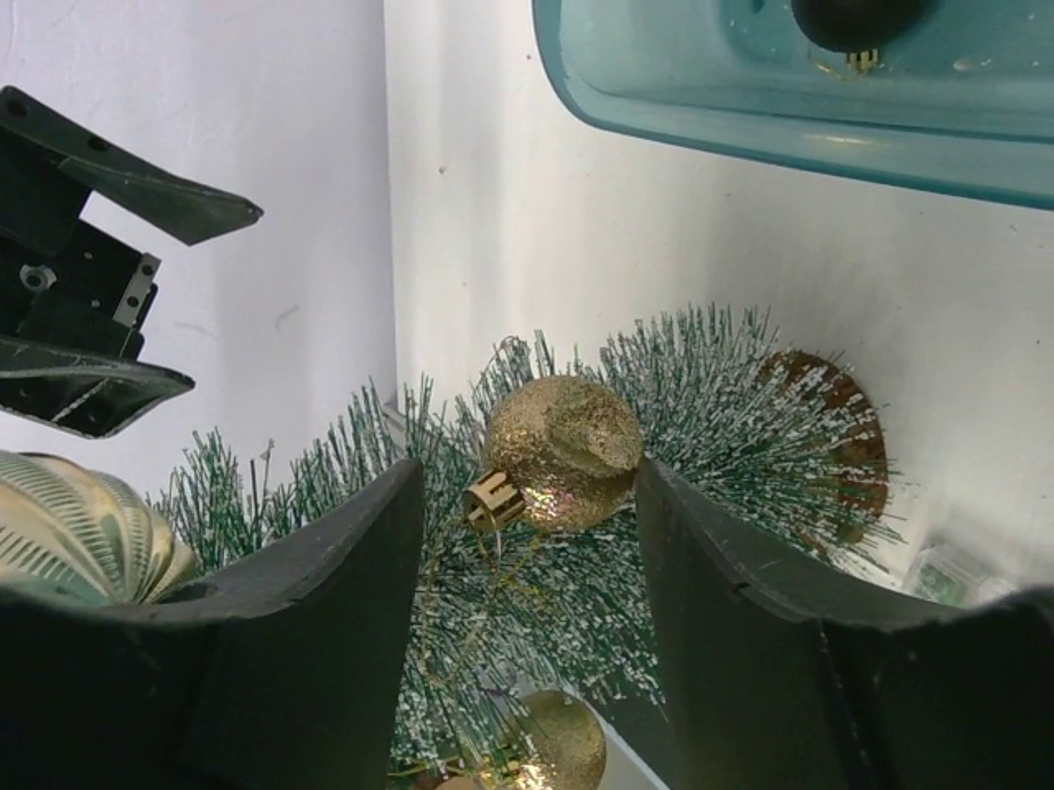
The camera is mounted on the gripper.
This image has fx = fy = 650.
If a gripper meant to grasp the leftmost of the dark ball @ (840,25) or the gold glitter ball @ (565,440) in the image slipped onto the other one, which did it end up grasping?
the dark ball

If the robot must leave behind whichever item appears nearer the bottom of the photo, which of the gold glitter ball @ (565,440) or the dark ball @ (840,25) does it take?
the dark ball

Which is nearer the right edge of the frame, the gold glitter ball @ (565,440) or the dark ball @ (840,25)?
the dark ball

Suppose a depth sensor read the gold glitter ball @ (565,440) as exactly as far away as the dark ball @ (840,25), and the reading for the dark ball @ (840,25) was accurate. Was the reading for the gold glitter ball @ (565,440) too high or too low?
too high

